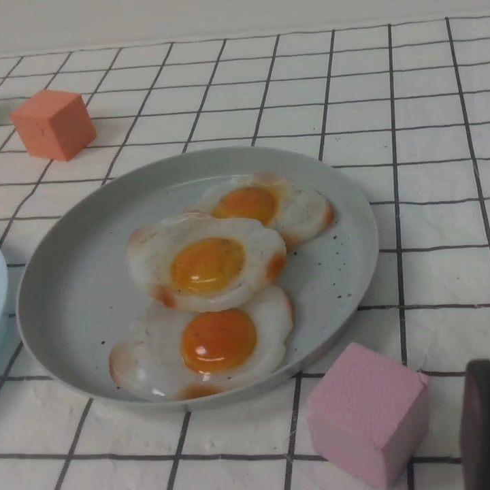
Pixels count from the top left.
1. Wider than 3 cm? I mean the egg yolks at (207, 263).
yep
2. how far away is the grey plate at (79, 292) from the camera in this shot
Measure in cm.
33.8
